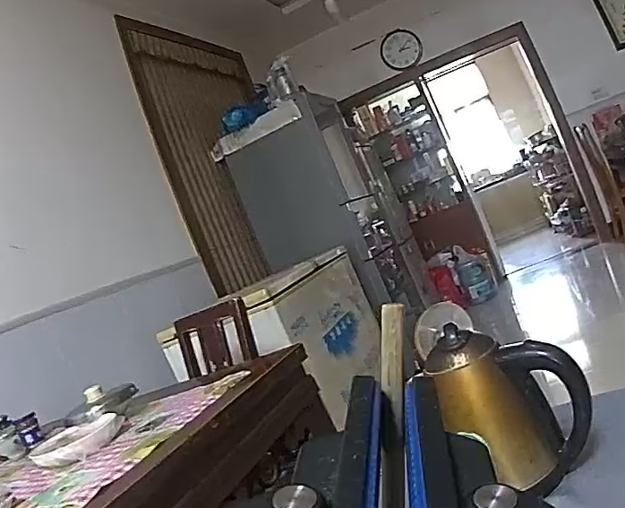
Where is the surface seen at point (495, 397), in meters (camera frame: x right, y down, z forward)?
(0.199, 0.160, 0.570)

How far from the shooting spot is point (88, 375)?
180.8 cm

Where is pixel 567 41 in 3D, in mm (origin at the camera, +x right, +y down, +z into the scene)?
(2094, -1796, 4013)

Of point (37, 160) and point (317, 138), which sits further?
point (317, 138)

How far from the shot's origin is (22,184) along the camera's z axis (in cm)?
183.3

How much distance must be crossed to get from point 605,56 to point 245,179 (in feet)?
10.32

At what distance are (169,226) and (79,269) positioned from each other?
704 millimetres

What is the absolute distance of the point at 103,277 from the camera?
2.08 meters

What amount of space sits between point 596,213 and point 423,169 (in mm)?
1545

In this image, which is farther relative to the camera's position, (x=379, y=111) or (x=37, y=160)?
(x=379, y=111)

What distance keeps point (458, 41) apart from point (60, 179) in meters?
3.55

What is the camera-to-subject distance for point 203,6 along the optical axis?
3.33m

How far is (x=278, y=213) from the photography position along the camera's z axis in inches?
125.63

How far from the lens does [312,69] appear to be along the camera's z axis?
15.605 feet

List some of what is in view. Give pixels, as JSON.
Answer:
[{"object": "pale wooden chopstick", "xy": [391, 350]}]

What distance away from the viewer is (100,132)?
7.735 ft

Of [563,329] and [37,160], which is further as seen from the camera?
[563,329]

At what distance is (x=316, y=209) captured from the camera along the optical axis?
3.11 meters
